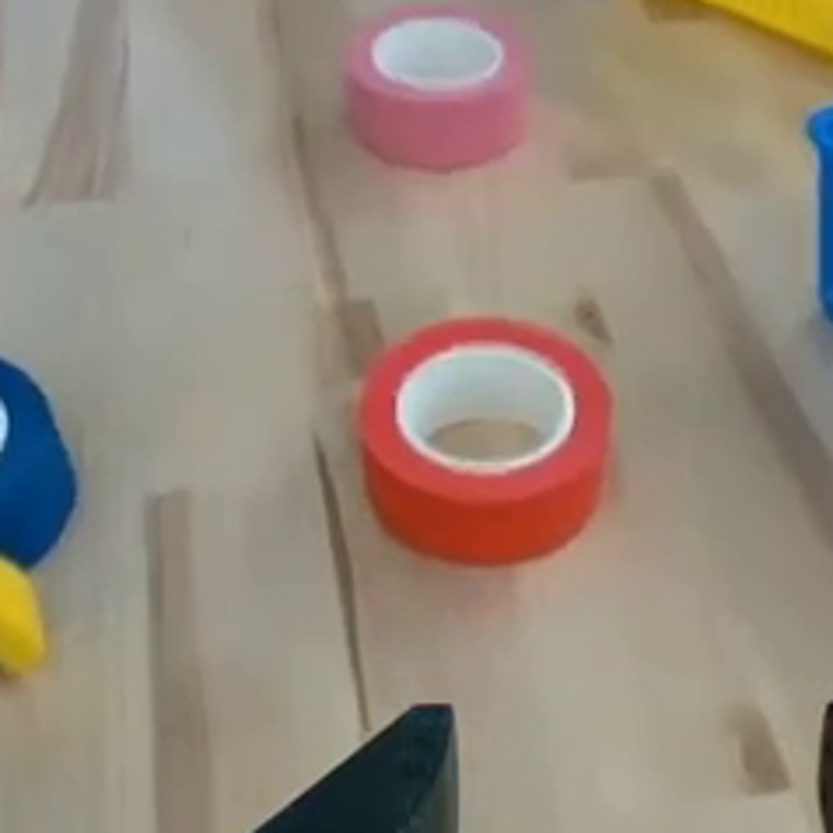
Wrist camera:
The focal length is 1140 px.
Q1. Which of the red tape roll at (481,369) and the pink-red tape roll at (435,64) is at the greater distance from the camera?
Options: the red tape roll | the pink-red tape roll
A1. the pink-red tape roll

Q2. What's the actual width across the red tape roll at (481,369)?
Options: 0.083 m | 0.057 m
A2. 0.057 m

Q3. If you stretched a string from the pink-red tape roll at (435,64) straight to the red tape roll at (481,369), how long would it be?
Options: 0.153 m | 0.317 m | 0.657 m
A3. 0.153 m

